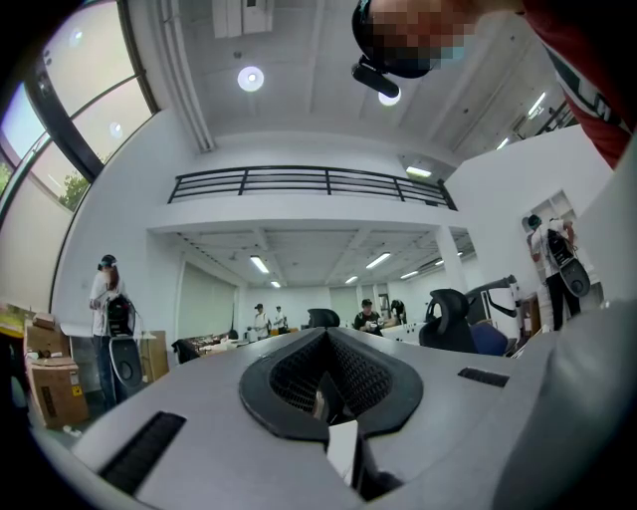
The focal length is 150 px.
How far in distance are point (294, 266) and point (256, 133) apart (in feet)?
11.784

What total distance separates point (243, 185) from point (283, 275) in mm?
3539

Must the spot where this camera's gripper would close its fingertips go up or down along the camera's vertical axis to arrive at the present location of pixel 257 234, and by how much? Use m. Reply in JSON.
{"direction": "up", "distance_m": 0.367}

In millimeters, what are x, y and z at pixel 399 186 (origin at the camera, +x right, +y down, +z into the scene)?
(1606, -1411, 2813)

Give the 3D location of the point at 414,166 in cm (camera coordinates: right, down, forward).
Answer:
(333.0, -317.5, 453.9)

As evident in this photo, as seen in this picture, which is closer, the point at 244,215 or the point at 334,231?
the point at 244,215

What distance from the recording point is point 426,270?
234.13 inches

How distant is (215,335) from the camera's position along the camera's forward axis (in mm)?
3447

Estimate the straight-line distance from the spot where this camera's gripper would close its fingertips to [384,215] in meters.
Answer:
2.365

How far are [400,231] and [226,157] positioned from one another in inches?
161.84

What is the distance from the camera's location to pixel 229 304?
15.188 ft

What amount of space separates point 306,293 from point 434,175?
729.2 centimetres

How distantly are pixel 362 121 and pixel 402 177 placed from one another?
2.349 m

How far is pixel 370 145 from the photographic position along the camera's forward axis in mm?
3215

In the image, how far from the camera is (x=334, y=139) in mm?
3042

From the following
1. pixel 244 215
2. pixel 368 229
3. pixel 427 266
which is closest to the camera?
pixel 244 215

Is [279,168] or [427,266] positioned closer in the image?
[279,168]

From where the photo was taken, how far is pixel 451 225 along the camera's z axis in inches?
94.70

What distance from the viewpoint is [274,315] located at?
585.4 cm

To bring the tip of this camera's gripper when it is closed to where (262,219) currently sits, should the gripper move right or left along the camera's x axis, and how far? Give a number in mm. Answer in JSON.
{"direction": "left", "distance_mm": 819}

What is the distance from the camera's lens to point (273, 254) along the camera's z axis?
348.9 cm

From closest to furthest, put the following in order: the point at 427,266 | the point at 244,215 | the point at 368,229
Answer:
the point at 244,215 → the point at 368,229 → the point at 427,266

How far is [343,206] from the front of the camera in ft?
6.957

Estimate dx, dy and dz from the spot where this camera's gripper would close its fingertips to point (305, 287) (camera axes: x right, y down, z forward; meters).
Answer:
(-0.800, 1.418, 6.289)

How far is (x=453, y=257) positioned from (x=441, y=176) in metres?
4.855

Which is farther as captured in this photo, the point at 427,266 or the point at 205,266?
the point at 427,266

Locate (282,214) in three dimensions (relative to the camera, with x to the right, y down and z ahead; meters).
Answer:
(-0.552, -0.525, 1.941)
